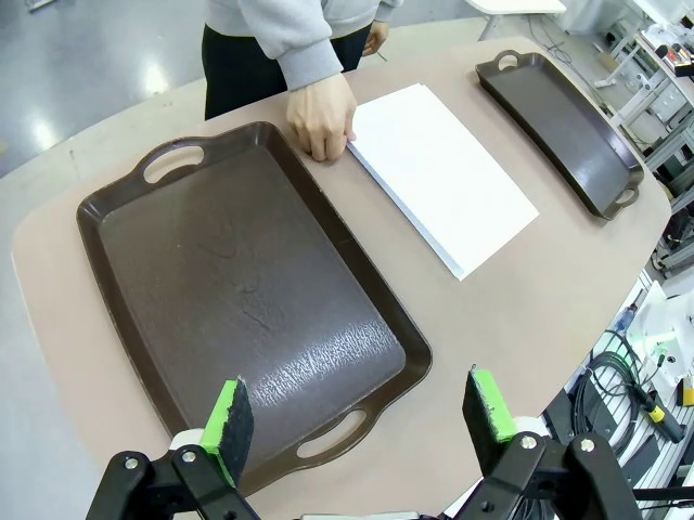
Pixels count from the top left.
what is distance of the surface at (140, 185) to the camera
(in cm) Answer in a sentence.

The estimated depth of the surface at (140, 185) from the camera is 44.2 cm.

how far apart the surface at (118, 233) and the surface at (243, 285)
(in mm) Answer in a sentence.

In the real scene, the surface at (118, 233) and the surface at (243, 285) are separated by 172 mm, point to point.

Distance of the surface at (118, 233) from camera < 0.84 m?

yes

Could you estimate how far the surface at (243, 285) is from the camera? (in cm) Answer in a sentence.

Relative to the camera, the surface at (243, 285) sits at a depth of 43.1 cm.

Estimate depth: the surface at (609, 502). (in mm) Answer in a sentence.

The estimated depth of the surface at (609, 502) from the camera is 62 mm.

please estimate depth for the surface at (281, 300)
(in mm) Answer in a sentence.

Seen from the camera, the surface at (281, 300) lies at a depth of 435 mm.

